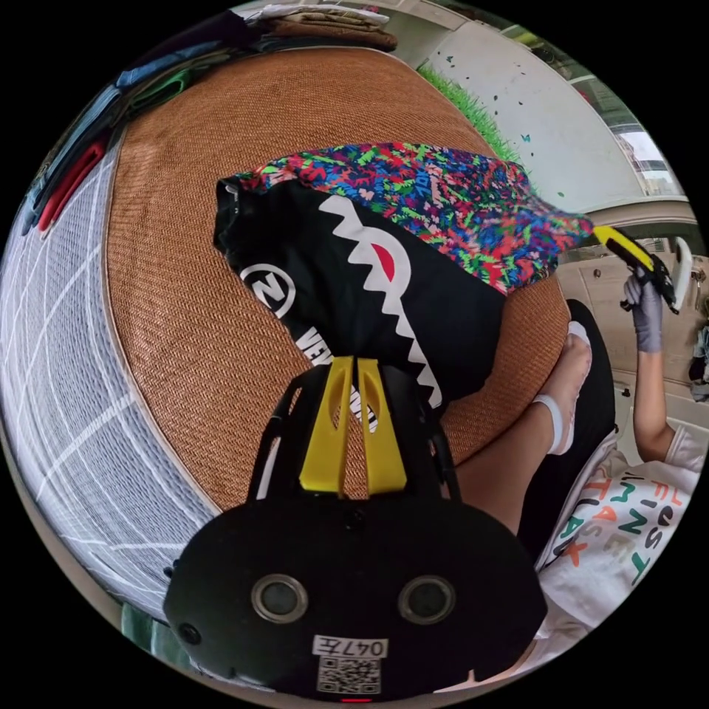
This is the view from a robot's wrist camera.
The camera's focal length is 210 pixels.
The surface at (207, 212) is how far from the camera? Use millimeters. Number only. 227
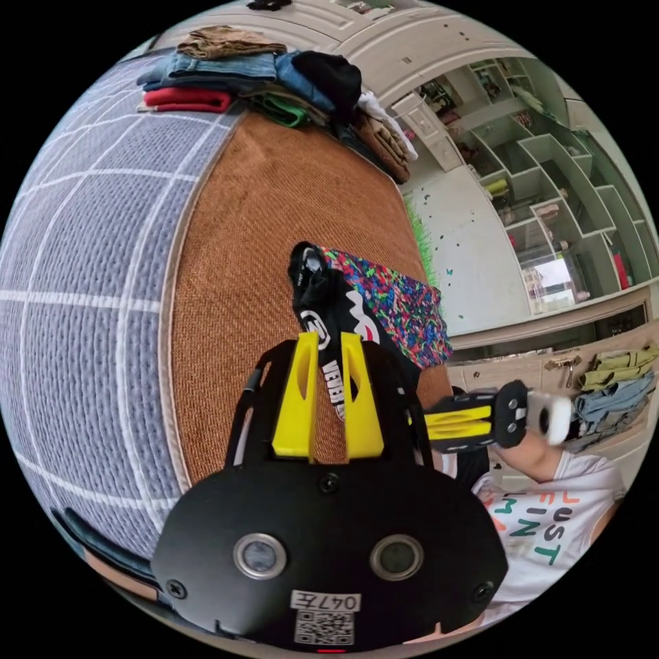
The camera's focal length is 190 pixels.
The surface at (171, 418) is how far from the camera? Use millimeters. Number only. 213
